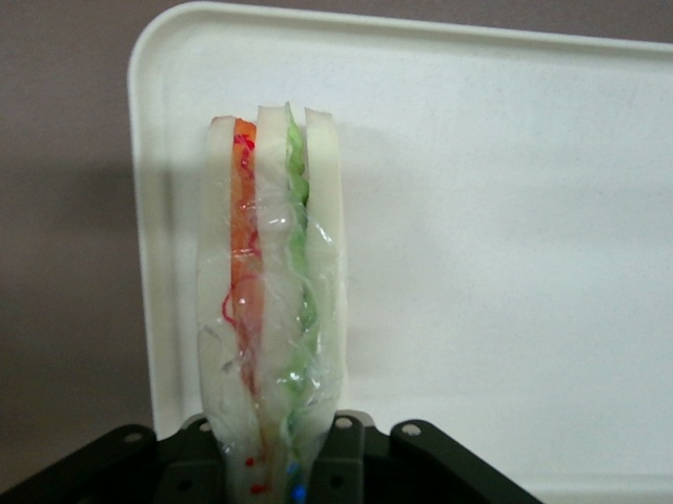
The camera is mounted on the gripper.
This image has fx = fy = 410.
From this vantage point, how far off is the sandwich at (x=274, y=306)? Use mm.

Approx. 111mm

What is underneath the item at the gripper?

A white tray is under the wrapped sandwich.

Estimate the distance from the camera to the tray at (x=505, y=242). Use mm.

Approx. 213mm

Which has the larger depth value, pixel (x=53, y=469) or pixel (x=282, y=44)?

Pixel (x=282, y=44)

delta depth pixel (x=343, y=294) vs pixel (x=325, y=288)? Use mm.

Approx. 95mm

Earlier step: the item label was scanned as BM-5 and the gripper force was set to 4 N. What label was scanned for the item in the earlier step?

The scanned item label was BM-5.

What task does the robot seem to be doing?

Picking up or placing a sandwich

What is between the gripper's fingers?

A wrapped sandwich

